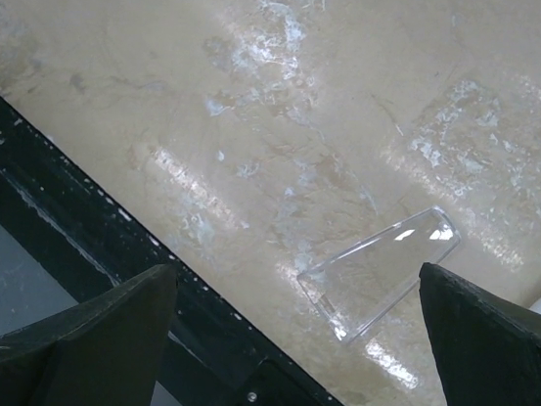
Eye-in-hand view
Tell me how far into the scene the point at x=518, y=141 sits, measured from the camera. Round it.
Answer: Estimated at 33 centimeters.
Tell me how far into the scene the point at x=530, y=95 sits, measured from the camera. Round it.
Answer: Estimated at 33 centimeters.
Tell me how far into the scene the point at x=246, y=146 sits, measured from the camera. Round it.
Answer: Estimated at 41 centimeters.
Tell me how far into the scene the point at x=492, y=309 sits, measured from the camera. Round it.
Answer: Estimated at 9 centimeters.
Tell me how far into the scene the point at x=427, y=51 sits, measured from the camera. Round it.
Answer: Estimated at 36 centimeters.
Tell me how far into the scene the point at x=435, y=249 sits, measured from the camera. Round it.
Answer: Estimated at 36 centimeters.
